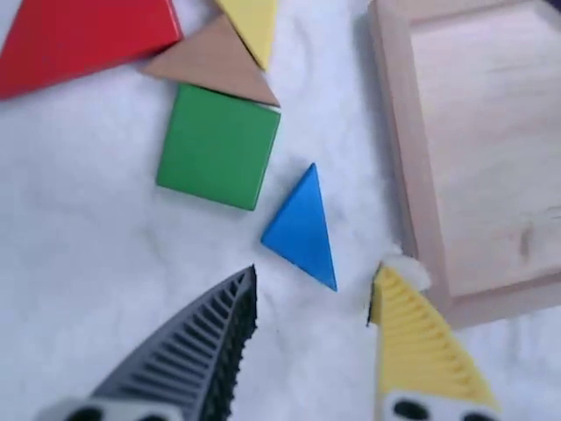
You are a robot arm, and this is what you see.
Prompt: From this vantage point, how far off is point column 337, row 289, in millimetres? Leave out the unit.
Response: 146

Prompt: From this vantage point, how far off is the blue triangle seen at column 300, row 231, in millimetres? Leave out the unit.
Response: 140

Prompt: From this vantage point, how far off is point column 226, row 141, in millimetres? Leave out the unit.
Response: 134

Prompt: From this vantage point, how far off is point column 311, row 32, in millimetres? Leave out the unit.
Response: 139

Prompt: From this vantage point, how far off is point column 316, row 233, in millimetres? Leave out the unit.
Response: 141

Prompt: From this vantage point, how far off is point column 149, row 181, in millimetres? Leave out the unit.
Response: 145

